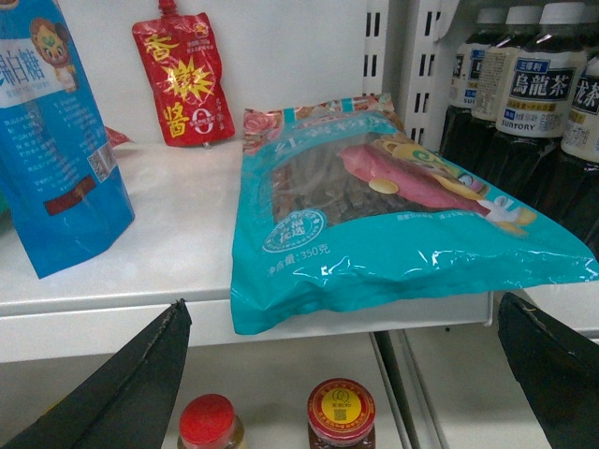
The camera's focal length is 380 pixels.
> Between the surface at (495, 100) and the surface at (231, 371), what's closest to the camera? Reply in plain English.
Closer: the surface at (495, 100)
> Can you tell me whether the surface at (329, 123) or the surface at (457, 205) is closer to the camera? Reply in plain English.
The surface at (457, 205) is closer to the camera.
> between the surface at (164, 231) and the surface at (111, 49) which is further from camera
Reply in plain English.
The surface at (111, 49).
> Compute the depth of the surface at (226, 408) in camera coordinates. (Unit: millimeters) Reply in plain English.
Roughly 386mm.
